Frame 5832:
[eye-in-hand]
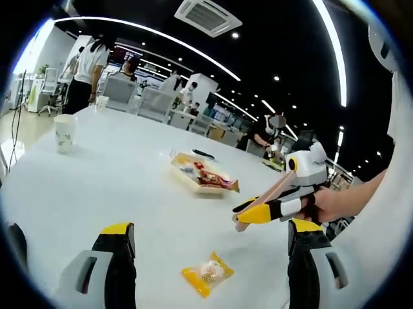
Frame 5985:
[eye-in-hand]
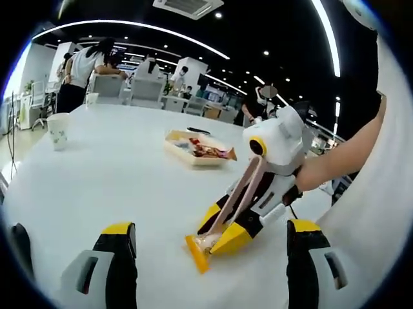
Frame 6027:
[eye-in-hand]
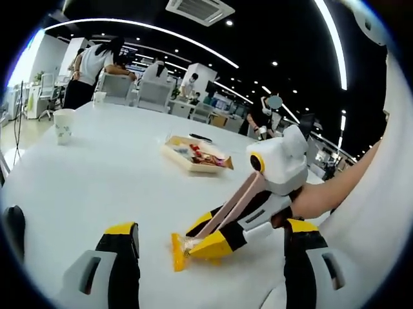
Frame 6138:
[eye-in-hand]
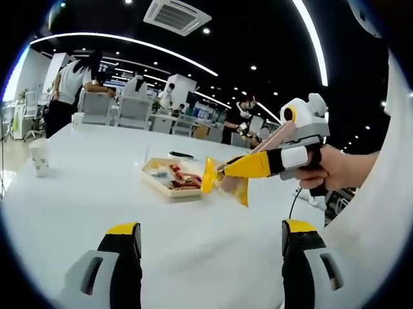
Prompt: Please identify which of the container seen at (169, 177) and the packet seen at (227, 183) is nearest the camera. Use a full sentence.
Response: Comparing the container seen at (169, 177) with the packet seen at (227, 183), the nearer to the camera is the packet.

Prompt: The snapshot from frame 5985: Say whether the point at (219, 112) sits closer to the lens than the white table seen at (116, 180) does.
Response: no

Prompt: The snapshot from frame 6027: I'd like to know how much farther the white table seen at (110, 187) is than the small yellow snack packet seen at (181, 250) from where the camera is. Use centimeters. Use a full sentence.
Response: The white table seen at (110, 187) is more remote from the camera than the small yellow snack packet seen at (181, 250) by 5.5cm.

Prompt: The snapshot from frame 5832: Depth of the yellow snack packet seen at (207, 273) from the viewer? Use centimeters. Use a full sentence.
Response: The distance from the camera to the yellow snack packet seen at (207, 273) is 13.8cm.

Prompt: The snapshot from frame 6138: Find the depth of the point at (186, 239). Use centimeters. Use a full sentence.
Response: Measured from the camera, the point at (186, 239) is 21.8cm away.

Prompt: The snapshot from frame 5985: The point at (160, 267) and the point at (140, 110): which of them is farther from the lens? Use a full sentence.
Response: Comparing how far the point at (160, 267) and the point at (140, 110) are from the camera, the farther is the point at (140, 110).

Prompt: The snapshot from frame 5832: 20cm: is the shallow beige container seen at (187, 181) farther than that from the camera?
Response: yes

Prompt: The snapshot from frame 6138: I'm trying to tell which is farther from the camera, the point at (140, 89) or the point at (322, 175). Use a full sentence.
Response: As for the point at (140, 89) and the point at (322, 175), the farther away is the point at (140, 89).

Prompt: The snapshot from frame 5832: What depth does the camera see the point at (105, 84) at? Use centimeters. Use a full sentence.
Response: The z-distance from the camera to the point at (105, 84) is 108.1cm.

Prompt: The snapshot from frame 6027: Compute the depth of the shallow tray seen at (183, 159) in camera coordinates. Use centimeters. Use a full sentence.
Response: Seen from the camera, the shallow tray seen at (183, 159) lies at a depth of 34.9cm.

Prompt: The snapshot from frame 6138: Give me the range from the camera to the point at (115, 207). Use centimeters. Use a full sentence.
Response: The point at (115, 207) has a depth from the camera of 21.6cm.

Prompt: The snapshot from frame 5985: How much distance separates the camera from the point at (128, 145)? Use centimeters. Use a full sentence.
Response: The estimated depth of the point at (128, 145) from the camera is 33.5cm.

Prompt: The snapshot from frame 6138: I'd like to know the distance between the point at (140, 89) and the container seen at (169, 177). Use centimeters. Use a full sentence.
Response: Between the point at (140, 89) and the container seen at (169, 177), the distance is 202.6cm.

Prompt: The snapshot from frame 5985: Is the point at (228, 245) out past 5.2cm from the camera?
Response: yes

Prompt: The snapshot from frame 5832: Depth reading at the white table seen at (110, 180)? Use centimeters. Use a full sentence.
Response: Looking through the camera, the white table seen at (110, 180) is about 23.1cm away.

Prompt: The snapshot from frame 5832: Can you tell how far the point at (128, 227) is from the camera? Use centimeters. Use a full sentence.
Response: The point at (128, 227) appears at a camera distance of 8.3cm.

